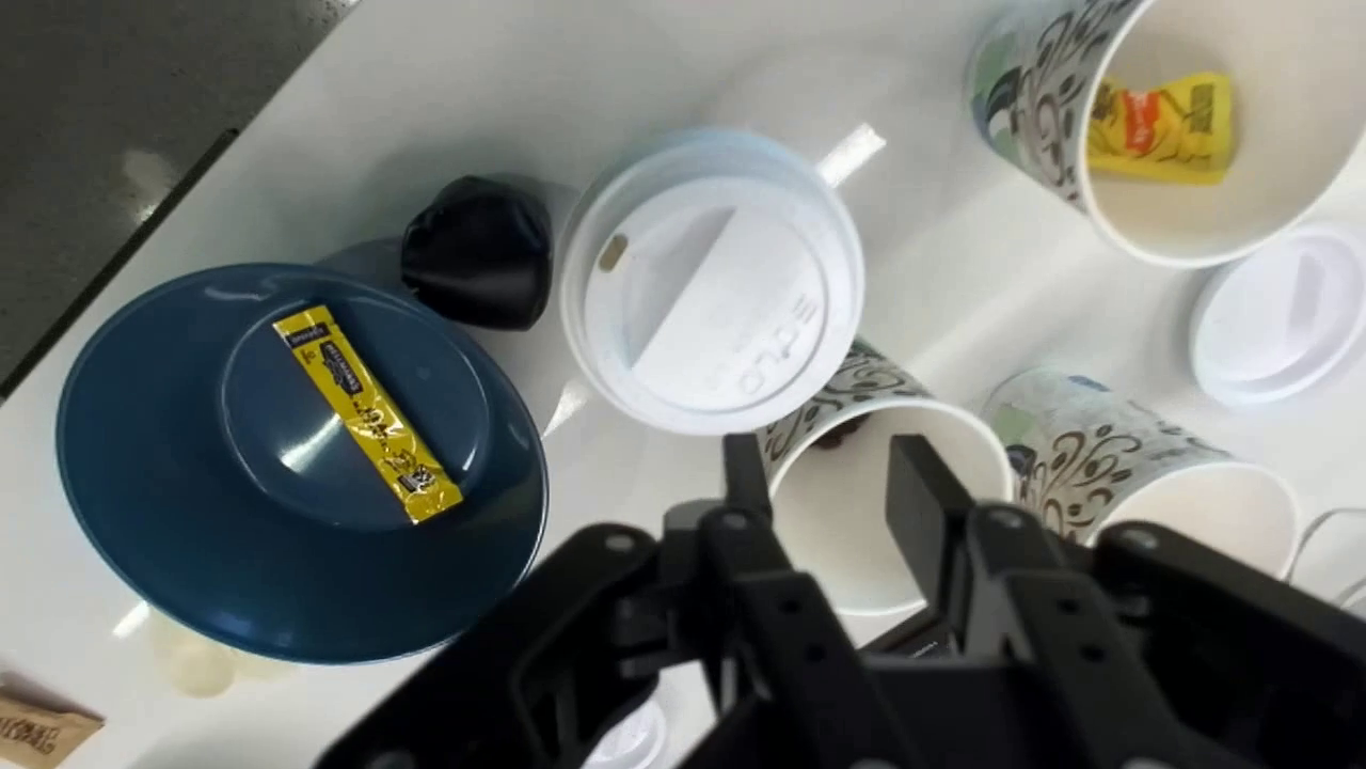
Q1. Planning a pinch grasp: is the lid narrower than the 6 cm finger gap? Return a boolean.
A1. False

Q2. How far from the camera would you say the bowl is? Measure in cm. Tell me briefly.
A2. Maybe 30.8 cm.

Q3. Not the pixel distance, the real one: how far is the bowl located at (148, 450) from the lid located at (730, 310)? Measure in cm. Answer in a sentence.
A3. I get 24.6 cm.

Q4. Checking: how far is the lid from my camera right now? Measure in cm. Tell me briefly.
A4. Roughly 21.7 cm from the viewpoint.

